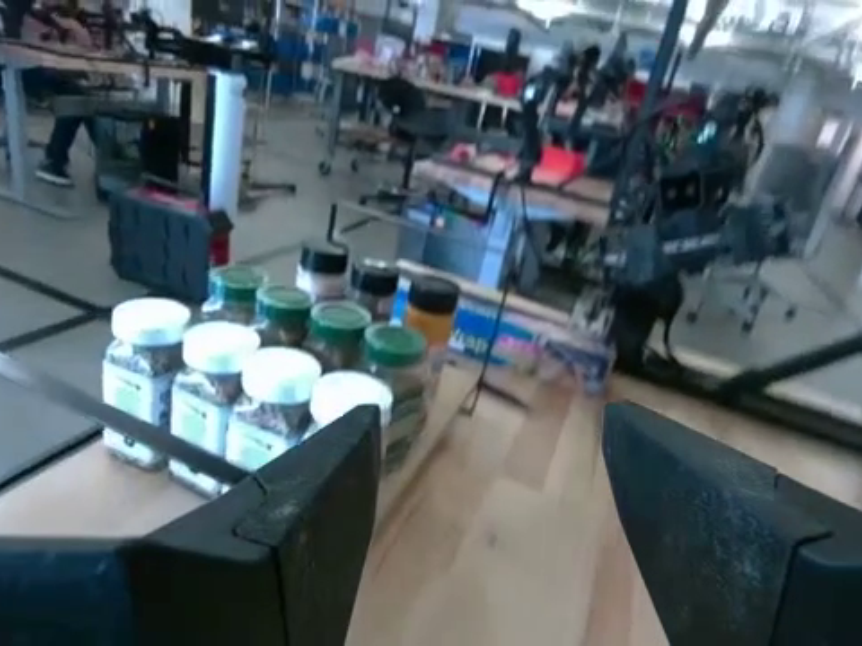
With 8 cm more along my pointing direction, would I still be short of the spices at pixel column 250, row 381? Format: JSON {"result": true}
Side of the spices at pixel column 250, row 381 with respect to the end effector: left or right? Format: JSON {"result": "left"}
